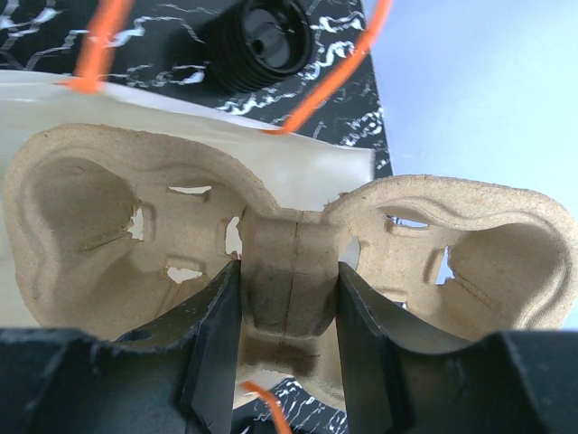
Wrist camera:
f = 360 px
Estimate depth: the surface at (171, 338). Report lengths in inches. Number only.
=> 3
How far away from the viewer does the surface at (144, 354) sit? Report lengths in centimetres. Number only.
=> 5
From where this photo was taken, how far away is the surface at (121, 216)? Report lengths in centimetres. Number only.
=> 16
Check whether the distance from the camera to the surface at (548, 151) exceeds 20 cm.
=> Yes.
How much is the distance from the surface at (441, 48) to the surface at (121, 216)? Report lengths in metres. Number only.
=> 0.53
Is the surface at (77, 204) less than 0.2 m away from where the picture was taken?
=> Yes.
